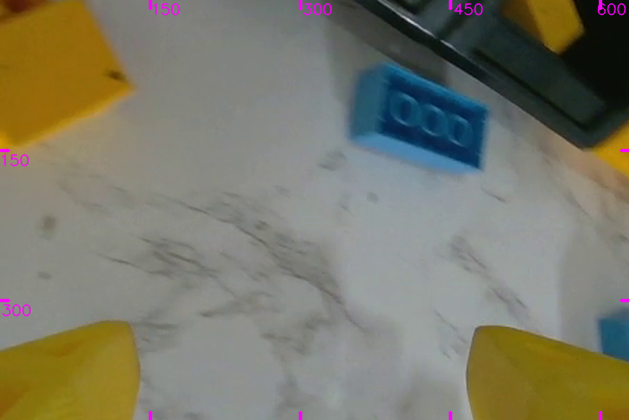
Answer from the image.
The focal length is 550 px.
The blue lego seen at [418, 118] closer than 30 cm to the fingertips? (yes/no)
Yes.
